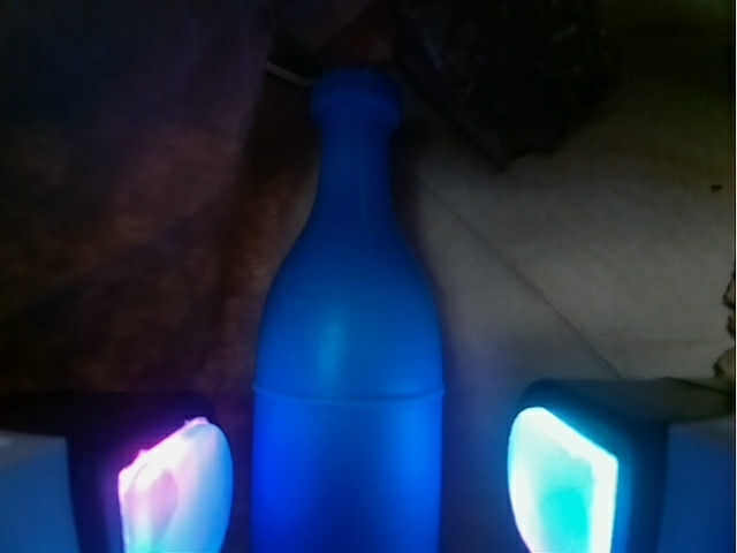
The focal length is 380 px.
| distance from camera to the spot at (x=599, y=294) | 7.3 cm |
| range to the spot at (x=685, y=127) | 7.0 cm |
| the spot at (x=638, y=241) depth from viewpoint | 7.2 cm |
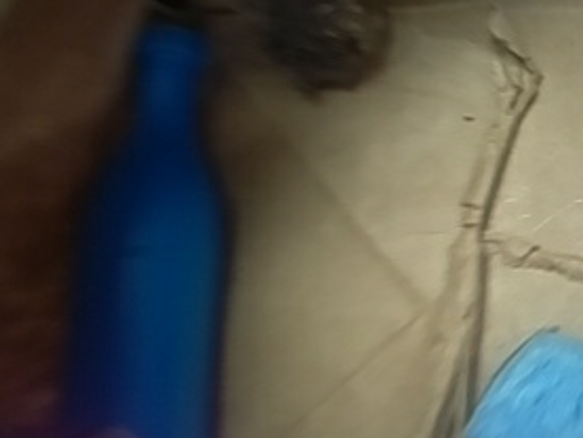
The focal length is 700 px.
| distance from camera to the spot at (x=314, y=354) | 16.9 cm |
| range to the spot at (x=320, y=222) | 17.8 cm |
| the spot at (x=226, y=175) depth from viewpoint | 19.2 cm |
